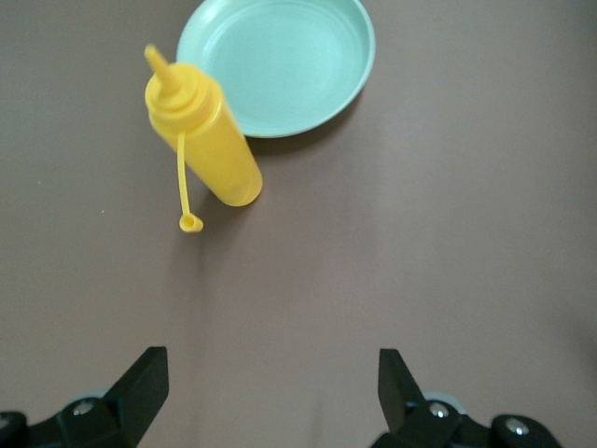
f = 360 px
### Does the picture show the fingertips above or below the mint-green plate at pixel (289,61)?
Below.

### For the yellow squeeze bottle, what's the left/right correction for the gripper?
Left by 5.1 centimeters.

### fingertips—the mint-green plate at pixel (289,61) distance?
Roughly 31.4 centimeters.

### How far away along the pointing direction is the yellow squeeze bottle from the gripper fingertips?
Roughly 5.5 centimeters.

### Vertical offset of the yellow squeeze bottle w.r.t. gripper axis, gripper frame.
Up by 11.6 centimeters.

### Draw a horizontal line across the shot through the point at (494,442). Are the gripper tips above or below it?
Above.

